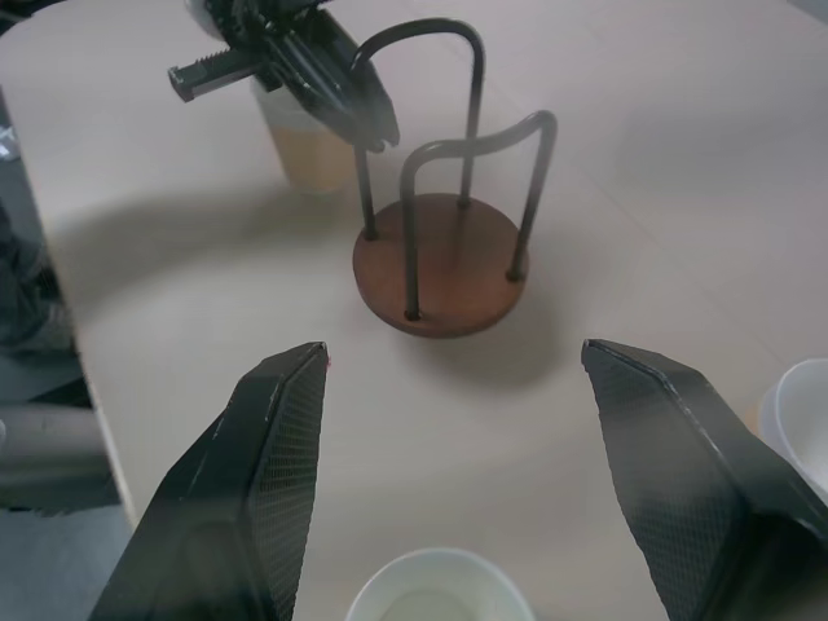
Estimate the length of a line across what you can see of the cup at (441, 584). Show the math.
Real size ≈ 7.3 cm
Edges: (365, 584), (514, 584)
Size in the image = 514 − 365 = 149 px
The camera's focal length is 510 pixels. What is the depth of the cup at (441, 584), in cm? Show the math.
Distance from the camera = focal length × real size / size in the image = 510 × 7.3 / 149 = 25.0 cm
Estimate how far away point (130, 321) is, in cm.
34.4
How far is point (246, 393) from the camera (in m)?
0.075
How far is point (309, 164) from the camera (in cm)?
36.1
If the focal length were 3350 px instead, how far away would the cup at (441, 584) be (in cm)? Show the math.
Distance from the camera = focal length × real size / size in the image = 3350 × 7.3 / 149 = 164.1 cm
